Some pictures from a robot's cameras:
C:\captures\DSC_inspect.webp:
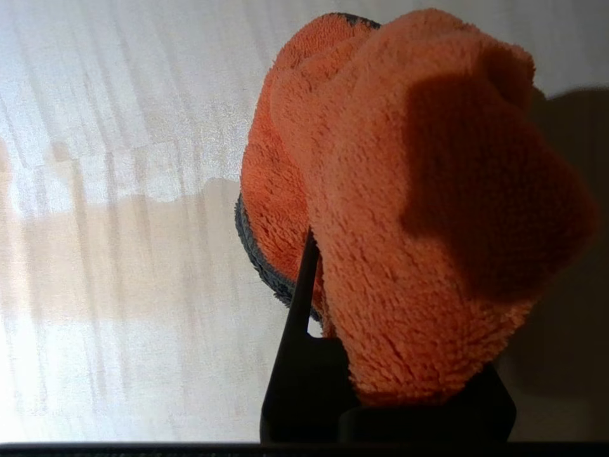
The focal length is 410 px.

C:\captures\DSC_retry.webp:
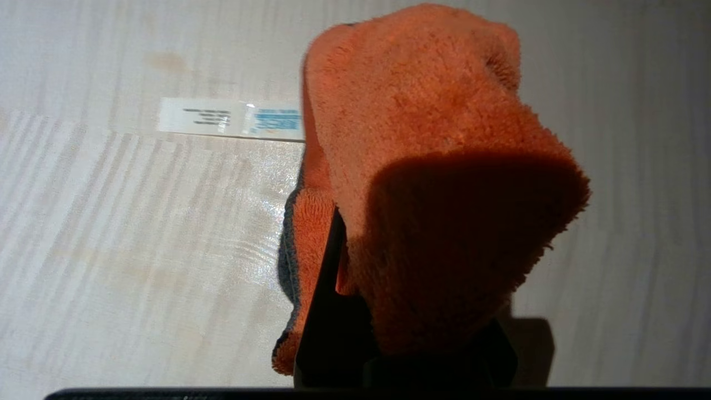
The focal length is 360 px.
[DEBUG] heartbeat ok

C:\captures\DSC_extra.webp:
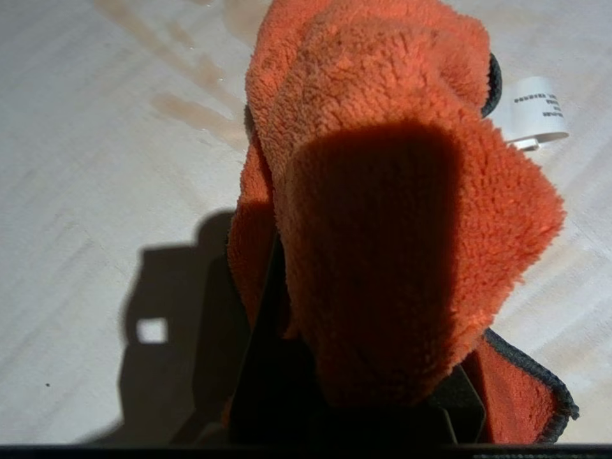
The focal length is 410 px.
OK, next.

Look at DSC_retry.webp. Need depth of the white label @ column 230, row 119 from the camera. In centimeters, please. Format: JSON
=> {"estimate_cm": 20.0}
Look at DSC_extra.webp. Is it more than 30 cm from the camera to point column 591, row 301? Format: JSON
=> {"estimate": false}
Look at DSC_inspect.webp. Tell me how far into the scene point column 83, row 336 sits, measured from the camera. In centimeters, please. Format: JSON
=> {"estimate_cm": 22.0}
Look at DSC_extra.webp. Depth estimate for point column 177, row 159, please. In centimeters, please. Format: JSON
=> {"estimate_cm": 16.3}
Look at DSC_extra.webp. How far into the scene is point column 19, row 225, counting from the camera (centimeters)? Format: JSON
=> {"estimate_cm": 15.9}
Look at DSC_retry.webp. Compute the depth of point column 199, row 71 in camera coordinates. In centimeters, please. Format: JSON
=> {"estimate_cm": 20.6}
